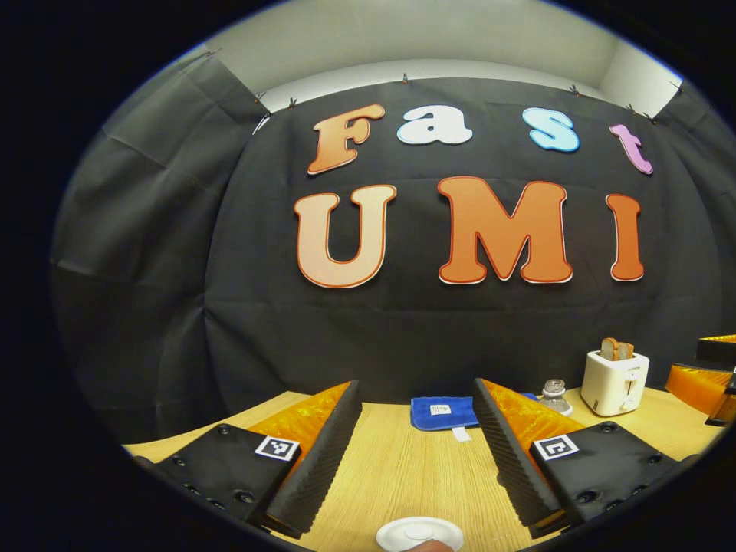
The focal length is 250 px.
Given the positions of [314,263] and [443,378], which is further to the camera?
[314,263]

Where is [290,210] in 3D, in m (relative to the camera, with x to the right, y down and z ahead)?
(-0.257, -0.235, 0.738)

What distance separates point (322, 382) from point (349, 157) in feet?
2.645

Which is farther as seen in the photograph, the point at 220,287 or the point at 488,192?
the point at 220,287

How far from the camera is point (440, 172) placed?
2.104 ft

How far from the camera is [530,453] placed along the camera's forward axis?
0.052 metres

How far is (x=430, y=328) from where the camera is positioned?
2.005 ft

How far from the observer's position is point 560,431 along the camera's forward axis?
58 mm

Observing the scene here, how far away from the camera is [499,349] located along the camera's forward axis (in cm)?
53.4

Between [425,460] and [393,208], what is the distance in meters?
0.705

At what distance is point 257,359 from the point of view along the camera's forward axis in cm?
73.0

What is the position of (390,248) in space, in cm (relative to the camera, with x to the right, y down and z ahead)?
(6.0, -8.7, 66.1)

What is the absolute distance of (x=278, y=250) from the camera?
731mm

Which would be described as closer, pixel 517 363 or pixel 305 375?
pixel 517 363

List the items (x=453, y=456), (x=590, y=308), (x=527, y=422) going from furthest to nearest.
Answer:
(x=590, y=308)
(x=453, y=456)
(x=527, y=422)

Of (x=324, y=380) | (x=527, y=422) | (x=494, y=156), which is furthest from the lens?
(x=324, y=380)

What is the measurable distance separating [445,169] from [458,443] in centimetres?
82.3

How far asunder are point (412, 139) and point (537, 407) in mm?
813

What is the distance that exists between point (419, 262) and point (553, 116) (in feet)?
2.711

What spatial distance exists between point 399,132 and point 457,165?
0.233 m

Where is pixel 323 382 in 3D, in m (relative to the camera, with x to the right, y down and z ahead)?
(-0.153, 0.376, 0.704)

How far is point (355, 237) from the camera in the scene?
0.693 m

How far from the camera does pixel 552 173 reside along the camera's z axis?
1.609ft
